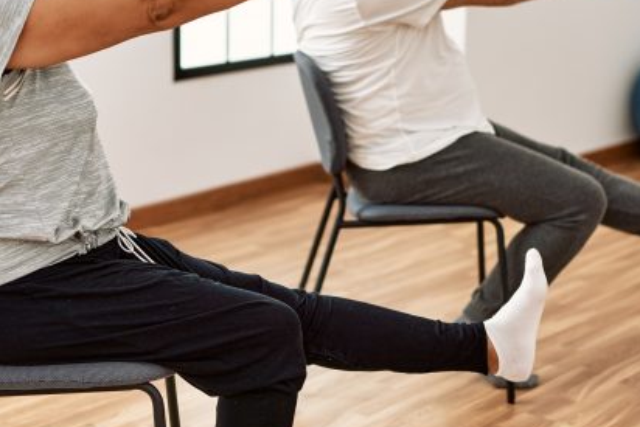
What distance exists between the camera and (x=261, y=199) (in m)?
5.13

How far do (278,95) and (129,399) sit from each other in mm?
2063

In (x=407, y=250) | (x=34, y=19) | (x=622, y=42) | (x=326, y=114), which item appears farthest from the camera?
(x=622, y=42)

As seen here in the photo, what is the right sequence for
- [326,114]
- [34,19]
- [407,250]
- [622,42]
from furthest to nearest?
1. [622,42]
2. [407,250]
3. [326,114]
4. [34,19]

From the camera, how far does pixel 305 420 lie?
3.19m

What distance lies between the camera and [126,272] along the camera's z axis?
7.35 ft

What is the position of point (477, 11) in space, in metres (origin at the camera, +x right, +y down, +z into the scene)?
(0.54, -0.69, 5.14)

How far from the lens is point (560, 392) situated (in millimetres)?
3389

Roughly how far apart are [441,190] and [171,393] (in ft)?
3.26

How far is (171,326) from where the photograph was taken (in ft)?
7.18

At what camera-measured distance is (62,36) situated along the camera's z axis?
2.05 metres

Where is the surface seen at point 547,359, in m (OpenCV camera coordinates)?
(0.55, 0.35, 3.62)

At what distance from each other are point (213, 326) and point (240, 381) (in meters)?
0.09

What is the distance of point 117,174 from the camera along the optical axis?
4577mm

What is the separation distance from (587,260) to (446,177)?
136 centimetres

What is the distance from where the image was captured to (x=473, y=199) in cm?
327

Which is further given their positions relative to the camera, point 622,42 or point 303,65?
point 622,42

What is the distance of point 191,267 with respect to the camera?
97.7 inches

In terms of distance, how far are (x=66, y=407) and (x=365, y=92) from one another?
933 millimetres

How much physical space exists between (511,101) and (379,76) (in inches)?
89.3

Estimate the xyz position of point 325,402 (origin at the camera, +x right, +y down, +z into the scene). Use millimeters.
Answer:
(12, 414, 3292)

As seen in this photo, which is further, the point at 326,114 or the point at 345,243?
the point at 345,243

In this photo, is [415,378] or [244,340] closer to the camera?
[244,340]
